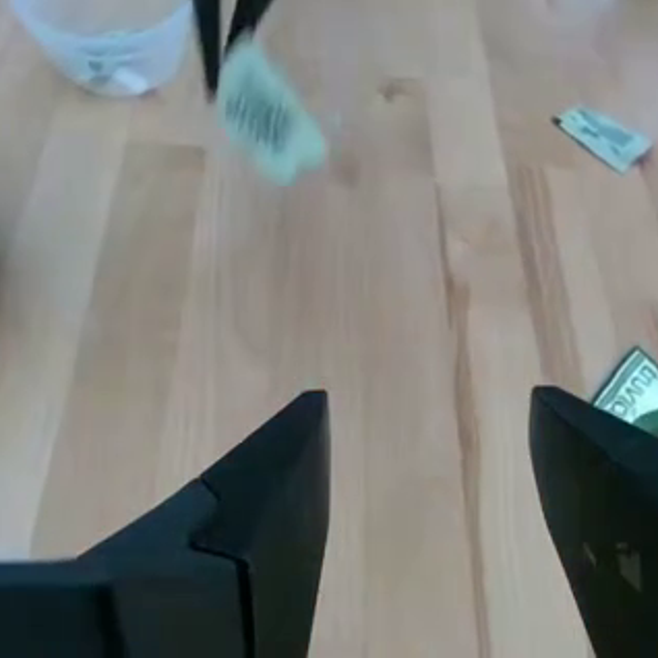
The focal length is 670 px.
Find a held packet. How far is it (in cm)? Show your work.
Position in the image: (265, 110)
Opposite edges: (229, 134), (294, 91)
Size in the image = sqrt((294 - 229)^2 + (134 - 91)^2) = 78 px
Real size ≈ 3.5 cm
Depth = focal length * real size / size in the image = 670 * 3.5 / 78 = 30.1 cm
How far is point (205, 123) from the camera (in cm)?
41.8
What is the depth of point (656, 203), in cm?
42.5
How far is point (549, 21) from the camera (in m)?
0.519
